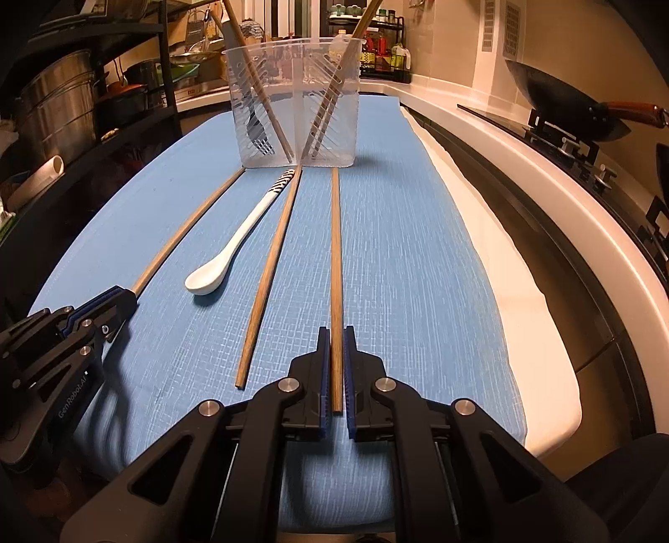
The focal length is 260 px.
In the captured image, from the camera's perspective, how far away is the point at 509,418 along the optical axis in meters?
0.093

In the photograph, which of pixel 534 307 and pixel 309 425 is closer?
pixel 309 425

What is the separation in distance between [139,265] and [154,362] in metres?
0.099

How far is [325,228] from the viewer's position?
198mm

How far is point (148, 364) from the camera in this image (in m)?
0.114

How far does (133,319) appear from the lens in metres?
0.134

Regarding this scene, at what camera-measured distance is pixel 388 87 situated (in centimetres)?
69.6

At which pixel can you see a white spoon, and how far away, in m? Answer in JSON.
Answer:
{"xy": [226, 259], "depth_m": 0.162}

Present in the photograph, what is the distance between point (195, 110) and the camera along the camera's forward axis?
74.8cm

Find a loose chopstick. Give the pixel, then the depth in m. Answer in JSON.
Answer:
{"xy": [272, 272], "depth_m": 0.163}

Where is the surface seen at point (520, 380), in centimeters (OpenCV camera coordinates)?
(10.6, 6.1, 10.8)

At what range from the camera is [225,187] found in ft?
0.826

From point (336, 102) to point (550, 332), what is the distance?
28.9 centimetres

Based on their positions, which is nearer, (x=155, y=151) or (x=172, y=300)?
(x=172, y=300)

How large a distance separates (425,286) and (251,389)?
119 millimetres

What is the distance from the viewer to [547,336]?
126 millimetres

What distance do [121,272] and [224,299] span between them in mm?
116

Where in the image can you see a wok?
(565, 100)

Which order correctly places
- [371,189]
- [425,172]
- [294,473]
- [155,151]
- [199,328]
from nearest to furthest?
1. [294,473]
2. [199,328]
3. [371,189]
4. [425,172]
5. [155,151]

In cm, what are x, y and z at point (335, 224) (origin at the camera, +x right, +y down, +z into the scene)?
(0.1, -3.8, 20.0)
